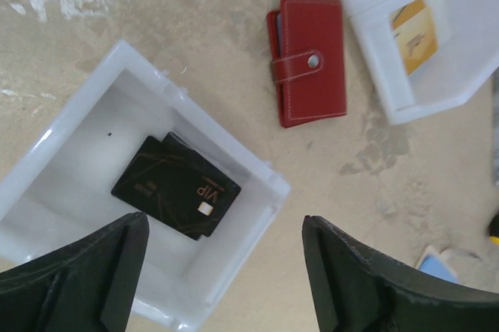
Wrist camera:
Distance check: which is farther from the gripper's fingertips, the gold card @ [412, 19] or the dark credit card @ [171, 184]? gold card
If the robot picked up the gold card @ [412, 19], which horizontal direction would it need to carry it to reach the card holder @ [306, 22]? left
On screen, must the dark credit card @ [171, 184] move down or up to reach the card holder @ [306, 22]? up
